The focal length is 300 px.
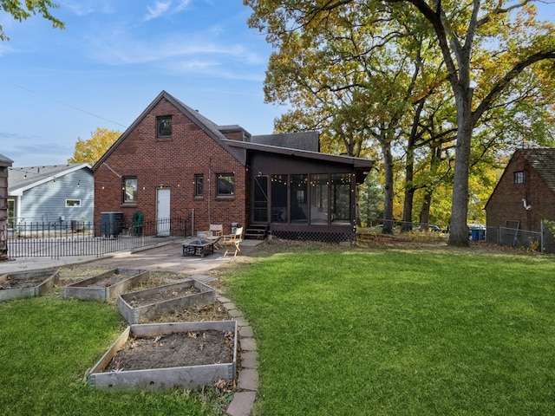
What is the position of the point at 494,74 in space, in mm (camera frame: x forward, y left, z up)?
(17578, -12834, 7915)

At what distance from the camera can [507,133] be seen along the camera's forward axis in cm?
1884

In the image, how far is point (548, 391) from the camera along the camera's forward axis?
247cm

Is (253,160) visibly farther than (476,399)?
Yes

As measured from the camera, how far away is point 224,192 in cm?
1390

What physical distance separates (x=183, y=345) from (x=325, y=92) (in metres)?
22.2

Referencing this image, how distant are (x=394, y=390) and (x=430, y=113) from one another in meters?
22.8

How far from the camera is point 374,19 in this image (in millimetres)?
15383

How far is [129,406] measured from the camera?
231cm

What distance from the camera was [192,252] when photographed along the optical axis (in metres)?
9.83

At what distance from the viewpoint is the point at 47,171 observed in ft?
73.3

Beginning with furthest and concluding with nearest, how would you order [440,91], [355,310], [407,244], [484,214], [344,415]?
1. [484,214]
2. [440,91]
3. [407,244]
4. [355,310]
5. [344,415]

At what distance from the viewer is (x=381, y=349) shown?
318 cm

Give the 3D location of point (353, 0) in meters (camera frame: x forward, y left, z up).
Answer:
(11.46, -2.92, 8.00)

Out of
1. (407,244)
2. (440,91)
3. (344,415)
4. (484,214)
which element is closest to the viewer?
(344,415)

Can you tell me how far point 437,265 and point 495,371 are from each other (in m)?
5.26

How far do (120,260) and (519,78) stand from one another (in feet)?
72.3

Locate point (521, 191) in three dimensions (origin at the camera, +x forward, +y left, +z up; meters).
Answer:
(19.42, -15.93, 1.10)

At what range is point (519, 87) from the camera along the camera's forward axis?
56.6 ft

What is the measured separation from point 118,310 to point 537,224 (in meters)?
22.7

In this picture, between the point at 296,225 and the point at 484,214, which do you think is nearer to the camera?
the point at 296,225

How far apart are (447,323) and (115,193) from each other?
1568cm

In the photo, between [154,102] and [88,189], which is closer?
[154,102]
